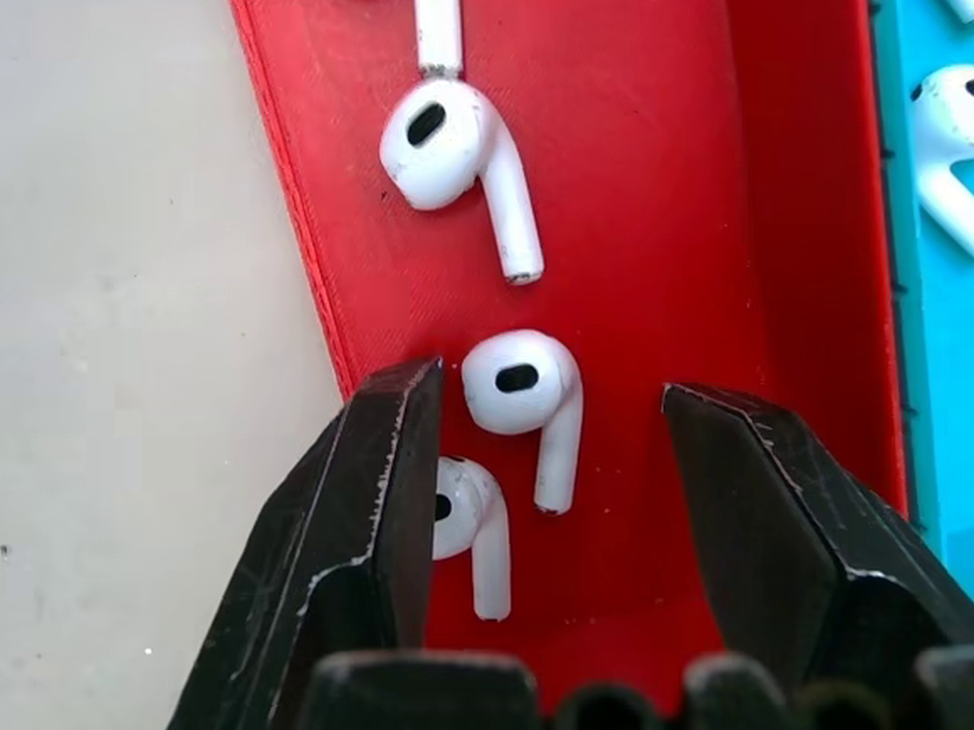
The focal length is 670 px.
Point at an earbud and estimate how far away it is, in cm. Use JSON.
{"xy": [519, 376], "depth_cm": 10.3}
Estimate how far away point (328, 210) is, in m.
0.106
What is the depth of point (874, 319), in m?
0.086
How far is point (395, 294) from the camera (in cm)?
10.8
